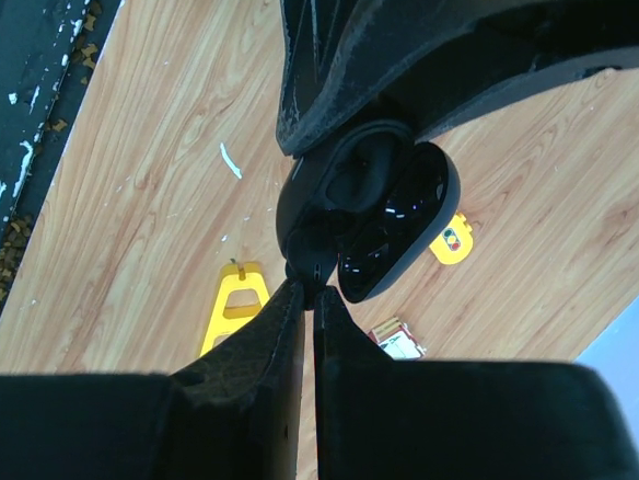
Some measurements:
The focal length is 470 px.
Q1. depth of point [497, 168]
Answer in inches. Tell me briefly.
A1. Its depth is about 17.7 inches.

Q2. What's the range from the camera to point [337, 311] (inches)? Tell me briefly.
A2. The camera is 4.5 inches from point [337, 311].

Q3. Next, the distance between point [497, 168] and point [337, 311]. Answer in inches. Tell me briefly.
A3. Roughly 15.1 inches.

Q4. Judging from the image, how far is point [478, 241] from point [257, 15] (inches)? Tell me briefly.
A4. Close to 12.5 inches.

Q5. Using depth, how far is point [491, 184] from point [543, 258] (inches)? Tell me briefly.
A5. Just about 5.6 inches.

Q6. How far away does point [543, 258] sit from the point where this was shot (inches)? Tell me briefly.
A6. Looks like 21.2 inches.

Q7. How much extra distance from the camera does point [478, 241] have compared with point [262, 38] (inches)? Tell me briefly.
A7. by 6.6 inches

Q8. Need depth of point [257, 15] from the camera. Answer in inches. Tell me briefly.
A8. Approximately 12.5 inches.

